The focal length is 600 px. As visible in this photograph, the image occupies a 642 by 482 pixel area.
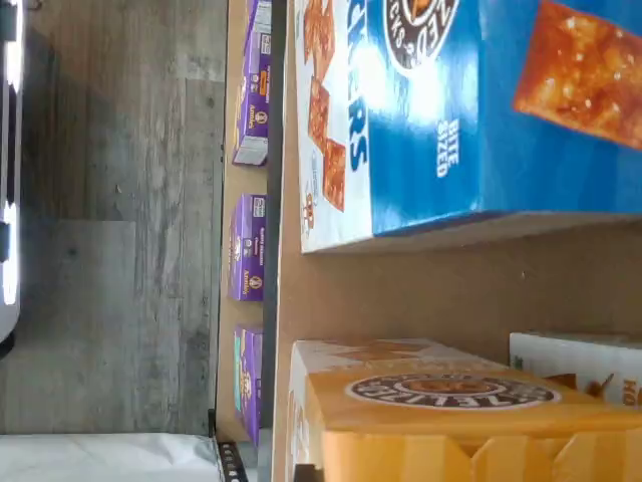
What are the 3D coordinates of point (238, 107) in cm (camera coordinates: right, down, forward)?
(-13.5, -21.2, 89.5)

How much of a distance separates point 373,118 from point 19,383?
0.939 meters

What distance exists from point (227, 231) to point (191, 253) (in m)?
0.092

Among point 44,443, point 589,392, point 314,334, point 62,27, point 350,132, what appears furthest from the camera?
point 62,27

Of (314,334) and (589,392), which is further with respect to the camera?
(314,334)

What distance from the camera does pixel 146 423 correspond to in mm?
995

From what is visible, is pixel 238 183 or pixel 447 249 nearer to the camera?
pixel 447 249

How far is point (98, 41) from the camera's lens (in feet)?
3.326

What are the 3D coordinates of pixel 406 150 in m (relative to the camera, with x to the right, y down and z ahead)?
(0.022, -0.029, 0.172)

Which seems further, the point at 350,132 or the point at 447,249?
the point at 447,249

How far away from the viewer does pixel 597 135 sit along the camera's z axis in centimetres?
12.8

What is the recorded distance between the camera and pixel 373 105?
201 millimetres

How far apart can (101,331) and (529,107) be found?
96.7 centimetres

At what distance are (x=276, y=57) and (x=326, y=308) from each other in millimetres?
159

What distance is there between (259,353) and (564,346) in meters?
0.519

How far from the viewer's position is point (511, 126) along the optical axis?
0.419 ft

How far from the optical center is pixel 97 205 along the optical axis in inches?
39.27

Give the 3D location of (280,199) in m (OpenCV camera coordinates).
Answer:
(-0.029, -0.031, 0.355)

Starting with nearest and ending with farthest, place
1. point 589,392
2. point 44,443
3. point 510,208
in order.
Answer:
point 510,208 → point 589,392 → point 44,443

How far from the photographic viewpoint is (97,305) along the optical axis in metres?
0.989

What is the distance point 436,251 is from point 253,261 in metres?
0.459

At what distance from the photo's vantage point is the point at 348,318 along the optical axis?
33.6 cm

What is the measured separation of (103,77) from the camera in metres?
1.012
